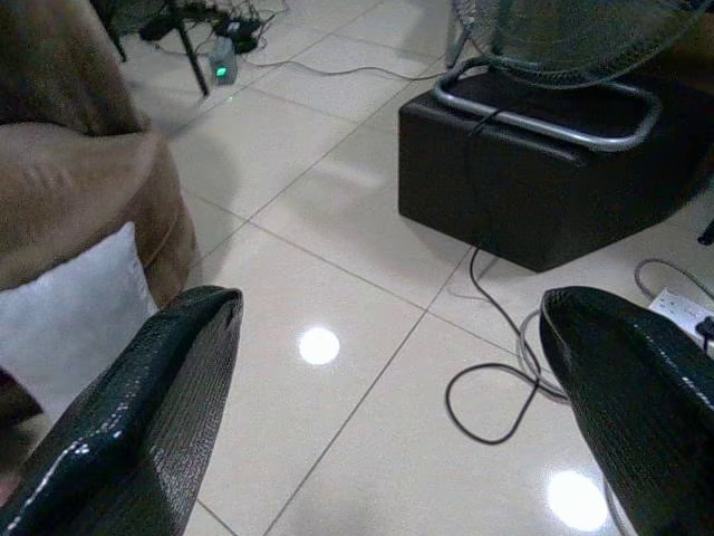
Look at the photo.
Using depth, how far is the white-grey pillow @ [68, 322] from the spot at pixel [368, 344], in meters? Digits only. 0.515
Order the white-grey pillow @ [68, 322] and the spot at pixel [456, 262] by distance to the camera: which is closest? white-grey pillow @ [68, 322]
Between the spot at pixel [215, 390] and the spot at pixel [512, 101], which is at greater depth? spot at pixel [512, 101]
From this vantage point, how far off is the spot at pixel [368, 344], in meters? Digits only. 0.910
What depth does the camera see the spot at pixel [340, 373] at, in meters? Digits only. 0.875
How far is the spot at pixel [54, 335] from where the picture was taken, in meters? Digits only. 0.605
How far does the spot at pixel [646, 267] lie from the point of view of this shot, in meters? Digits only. 0.953
